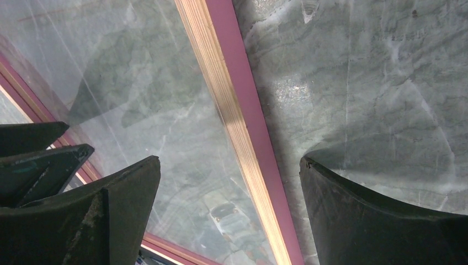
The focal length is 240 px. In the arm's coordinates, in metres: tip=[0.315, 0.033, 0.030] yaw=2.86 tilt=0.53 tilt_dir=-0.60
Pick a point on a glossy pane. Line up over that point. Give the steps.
Glossy pane: pixel (112, 75)
Going straight down, the gripper lands at: (245, 140)
Error right in the image ≈ -0.120 m
Error up in the image ≈ 0.019 m
Image right, in the arm's axes = (cos(yaw), sin(yaw)) = (cos(2.86), sin(2.86)) = (-0.961, 0.278)
Image up, in the arm's axes = (-sin(yaw), cos(yaw)) = (-0.278, -0.961)
Move = error right × image right + error up × image up = -0.120 × (-0.961, 0.278) + 0.019 × (-0.278, -0.961) = (0.110, -0.052) m
Goal = tip + move = (0.315, 0.033) + (0.110, -0.052) = (0.425, -0.019) m
Length of the move = √(0.110² + (-0.052)²) = 0.122 m
Lined up before the move (within 0.02 m)? 0.122 ≥ 0.02, so no
